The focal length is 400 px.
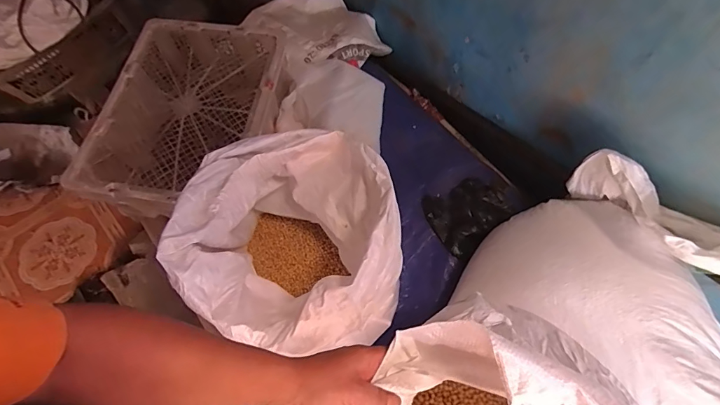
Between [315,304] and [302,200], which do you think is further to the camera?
[302,200]

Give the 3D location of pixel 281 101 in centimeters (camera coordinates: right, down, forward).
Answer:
(-20.0, -25.8, 103.4)

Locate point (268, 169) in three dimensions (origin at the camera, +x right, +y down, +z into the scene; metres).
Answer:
(-0.163, -0.059, 0.719)

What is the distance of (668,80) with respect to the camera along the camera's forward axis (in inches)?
25.16

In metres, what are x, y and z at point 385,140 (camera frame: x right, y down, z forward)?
(0.066, -0.159, 1.033)

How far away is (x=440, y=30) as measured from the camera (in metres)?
1.019

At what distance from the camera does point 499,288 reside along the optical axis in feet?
2.432

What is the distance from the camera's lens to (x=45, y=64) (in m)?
1.288

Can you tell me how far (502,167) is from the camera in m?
1.071

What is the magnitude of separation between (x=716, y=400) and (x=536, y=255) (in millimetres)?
314

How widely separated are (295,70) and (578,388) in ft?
3.177

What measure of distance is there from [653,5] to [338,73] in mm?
679

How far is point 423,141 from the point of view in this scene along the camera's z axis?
103.2cm

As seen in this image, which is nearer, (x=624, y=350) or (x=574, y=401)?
(x=574, y=401)

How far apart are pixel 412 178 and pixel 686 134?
533 millimetres

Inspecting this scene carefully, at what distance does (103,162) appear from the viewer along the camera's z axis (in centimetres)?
82.8

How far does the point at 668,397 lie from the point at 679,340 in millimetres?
87

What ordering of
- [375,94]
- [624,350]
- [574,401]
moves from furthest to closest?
[375,94]
[624,350]
[574,401]

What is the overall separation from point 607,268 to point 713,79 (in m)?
0.323

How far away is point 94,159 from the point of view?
82.5cm

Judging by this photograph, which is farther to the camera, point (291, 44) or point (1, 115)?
point (1, 115)

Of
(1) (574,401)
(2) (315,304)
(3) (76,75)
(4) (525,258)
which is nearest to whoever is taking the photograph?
(1) (574,401)

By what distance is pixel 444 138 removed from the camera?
3.394ft
